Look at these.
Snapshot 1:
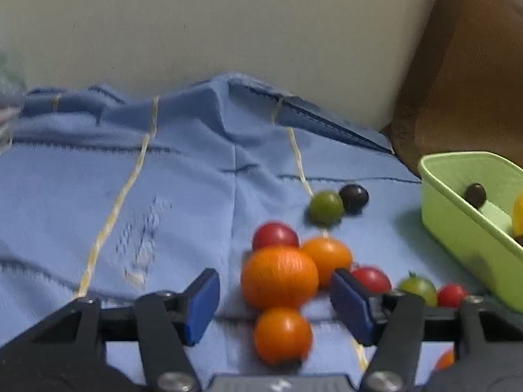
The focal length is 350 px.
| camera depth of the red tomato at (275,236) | 8.2 inches |
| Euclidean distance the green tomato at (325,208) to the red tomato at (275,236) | 2.5 inches |
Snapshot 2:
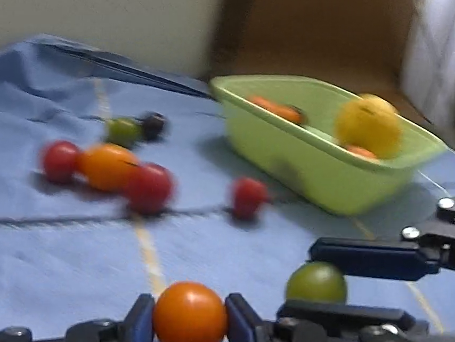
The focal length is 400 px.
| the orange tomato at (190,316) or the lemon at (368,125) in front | The orange tomato |
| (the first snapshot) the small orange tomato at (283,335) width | 1.1 inches |
